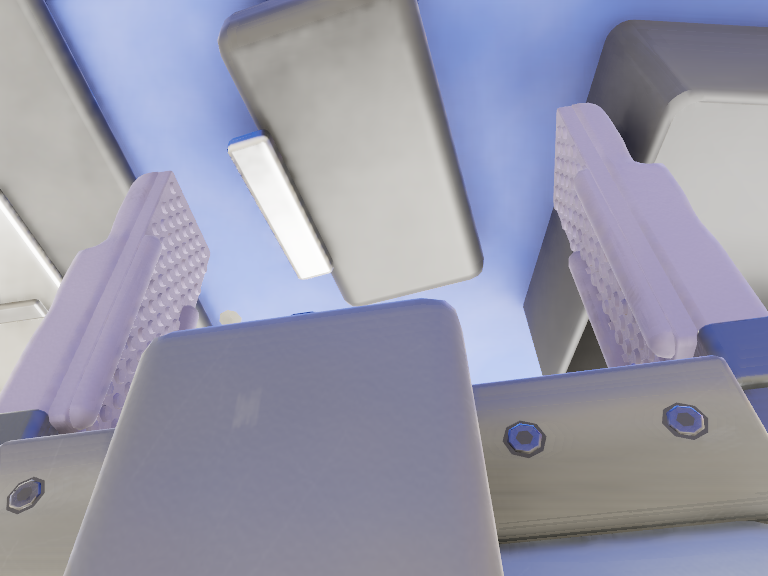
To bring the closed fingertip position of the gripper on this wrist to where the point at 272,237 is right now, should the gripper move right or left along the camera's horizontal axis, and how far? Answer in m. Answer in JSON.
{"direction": "left", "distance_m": 0.034}

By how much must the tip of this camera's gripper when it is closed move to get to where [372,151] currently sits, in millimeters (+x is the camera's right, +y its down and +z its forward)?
(1, -11, 7)

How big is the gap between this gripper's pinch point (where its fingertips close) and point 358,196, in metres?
0.017

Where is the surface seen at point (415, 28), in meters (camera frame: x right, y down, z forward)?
(0.008, -0.062, 0.143)

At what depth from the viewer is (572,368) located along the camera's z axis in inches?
8.20

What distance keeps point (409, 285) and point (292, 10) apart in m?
0.091

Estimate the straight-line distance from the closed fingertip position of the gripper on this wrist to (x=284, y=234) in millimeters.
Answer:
33

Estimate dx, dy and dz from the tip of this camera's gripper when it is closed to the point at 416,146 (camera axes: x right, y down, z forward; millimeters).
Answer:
(13, -12, 7)

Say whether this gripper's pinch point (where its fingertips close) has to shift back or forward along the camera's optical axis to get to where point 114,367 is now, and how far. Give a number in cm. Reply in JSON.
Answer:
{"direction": "back", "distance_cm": 4.9}

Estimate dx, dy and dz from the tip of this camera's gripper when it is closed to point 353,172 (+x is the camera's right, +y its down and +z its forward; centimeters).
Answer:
(-0.5, -0.6, 1.2)

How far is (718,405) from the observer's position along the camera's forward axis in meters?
0.068

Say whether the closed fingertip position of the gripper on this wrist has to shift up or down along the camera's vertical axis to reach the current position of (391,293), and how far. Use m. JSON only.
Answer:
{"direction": "down", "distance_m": 0.028}

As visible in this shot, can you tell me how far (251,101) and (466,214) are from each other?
7.0 cm

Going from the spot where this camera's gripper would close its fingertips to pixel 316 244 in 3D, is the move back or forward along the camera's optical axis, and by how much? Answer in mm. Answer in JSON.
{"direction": "forward", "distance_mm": 21}

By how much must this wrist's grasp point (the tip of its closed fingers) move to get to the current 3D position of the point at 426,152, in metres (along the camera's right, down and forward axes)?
(0.016, -0.011, 0.008)

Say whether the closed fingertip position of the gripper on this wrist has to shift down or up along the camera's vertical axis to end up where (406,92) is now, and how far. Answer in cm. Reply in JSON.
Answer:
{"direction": "up", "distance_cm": 2.3}

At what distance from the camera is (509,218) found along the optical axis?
0.203 meters

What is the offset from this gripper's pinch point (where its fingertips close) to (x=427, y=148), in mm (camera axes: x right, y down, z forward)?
(16, -11, 7)

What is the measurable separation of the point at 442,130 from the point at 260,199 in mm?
53

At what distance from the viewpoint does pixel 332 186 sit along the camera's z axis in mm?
171
